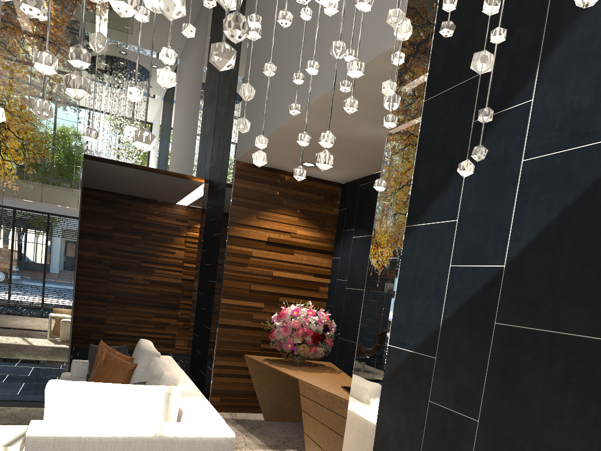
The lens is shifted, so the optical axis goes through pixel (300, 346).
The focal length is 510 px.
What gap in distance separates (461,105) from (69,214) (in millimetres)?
5409

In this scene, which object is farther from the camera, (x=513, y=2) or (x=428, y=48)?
(x=428, y=48)

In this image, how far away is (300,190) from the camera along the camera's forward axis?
5.76 metres

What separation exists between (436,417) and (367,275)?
0.91 m

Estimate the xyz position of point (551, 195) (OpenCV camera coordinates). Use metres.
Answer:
(0.80, -0.48, 1.60)

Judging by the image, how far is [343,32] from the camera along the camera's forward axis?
3.14 meters

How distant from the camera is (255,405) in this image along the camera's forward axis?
19.5 ft

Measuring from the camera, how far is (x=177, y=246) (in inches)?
374

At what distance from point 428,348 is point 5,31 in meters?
5.34

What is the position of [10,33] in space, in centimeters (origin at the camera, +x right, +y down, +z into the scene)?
(-281, -304, 491)

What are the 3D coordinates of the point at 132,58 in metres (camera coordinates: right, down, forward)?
(-2.04, -3.51, 6.15)

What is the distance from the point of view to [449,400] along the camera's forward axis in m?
1.98

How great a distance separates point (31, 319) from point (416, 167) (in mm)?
5449

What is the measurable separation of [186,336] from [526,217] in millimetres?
8665

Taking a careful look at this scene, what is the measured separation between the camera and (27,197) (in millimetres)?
5963

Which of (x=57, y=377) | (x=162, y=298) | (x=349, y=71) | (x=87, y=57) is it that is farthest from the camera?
(x=162, y=298)

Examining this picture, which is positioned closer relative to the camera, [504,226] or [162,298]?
[504,226]

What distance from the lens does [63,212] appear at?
6123mm

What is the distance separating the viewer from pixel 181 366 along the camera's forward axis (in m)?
8.44

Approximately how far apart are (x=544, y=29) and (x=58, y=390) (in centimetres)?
261

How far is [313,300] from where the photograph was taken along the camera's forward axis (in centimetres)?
603

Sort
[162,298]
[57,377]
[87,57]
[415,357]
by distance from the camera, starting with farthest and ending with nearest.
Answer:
[162,298] → [57,377] → [415,357] → [87,57]

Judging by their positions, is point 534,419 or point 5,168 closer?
point 534,419
